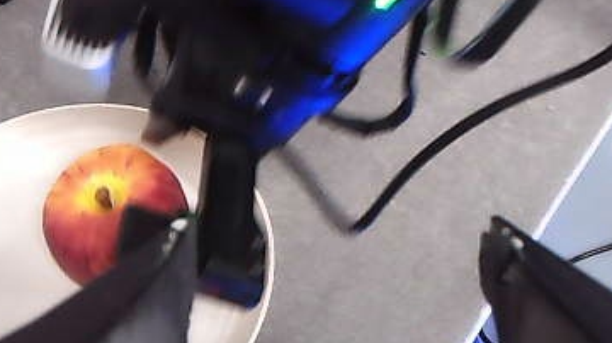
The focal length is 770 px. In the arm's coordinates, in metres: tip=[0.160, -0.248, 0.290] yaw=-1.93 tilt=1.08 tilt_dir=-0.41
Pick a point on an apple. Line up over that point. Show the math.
Apple: pixel (104, 213)
Where the gripper would land: below the picture
Error right in the picture ≈ -0.096 m
Error up in the picture ≈ 0.133 m
Picture right, in the arm's axes = (cos(yaw), sin(yaw)) = (cos(-1.93), sin(-1.93)) = (-0.352, -0.936)
Picture up, in the arm's axes = (-sin(yaw), cos(yaw)) = (0.936, -0.352)
Move = error right × picture right + error up × picture up = -0.096 × (-0.352, -0.936) + 0.133 × (0.936, -0.352) = (0.158, 0.043) m
Target = tip + move = (0.160, -0.248) + (0.158, 0.043) = (0.318, -0.205) m
Length of the move = √(0.158² + 0.043²) = 0.164 m
Already lined up (within 0.02 m)? 0.164 ≥ 0.02, so no
